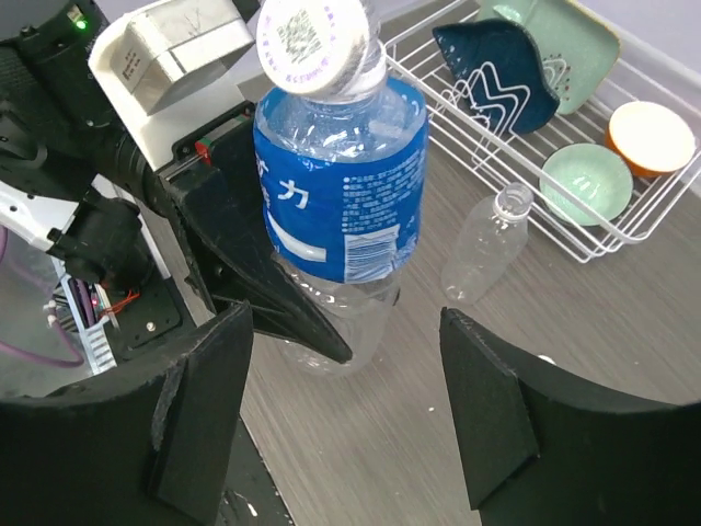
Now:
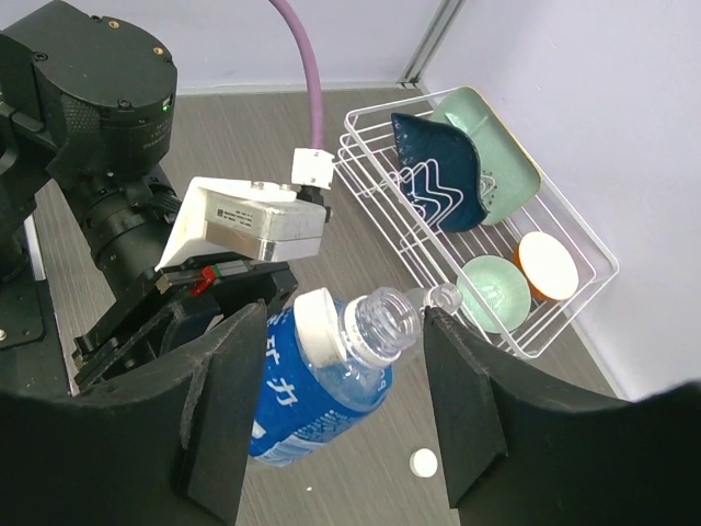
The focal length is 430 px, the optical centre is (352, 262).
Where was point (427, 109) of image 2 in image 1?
[473, 9]
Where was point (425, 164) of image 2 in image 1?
[480, 71]
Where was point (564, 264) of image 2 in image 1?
[674, 128]
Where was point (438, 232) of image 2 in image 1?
[512, 138]
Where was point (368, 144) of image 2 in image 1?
[415, 70]
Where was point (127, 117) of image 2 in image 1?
moved
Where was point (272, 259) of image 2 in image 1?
moved
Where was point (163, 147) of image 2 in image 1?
moved
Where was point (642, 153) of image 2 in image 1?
out of view
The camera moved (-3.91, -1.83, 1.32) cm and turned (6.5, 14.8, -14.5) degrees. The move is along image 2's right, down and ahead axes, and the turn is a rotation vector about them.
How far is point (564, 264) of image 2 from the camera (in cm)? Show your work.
Same point in image 1: (674, 128)
Lens distortion: small
Without the rotation = (674, 128) rotated by (-6.5, -14.8, 14.5) degrees = (536, 253)
Disparity in x = 536 − 564 = -28 px
Pixels from centre = 536 − 352 = 184 px
Depth = (focal length × move right − pixels from centre × move ahead) / disparity = (430 × (-3.91) − 184 × 1.32) / (-28) = (-1681.3 − 242.88) / (-28) = -1924.18 / (-28) = 68.7 cm
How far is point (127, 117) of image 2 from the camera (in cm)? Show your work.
Same point in image 1: it moved, so can't triangulate
Estimated depth ≈ 18.6 cm
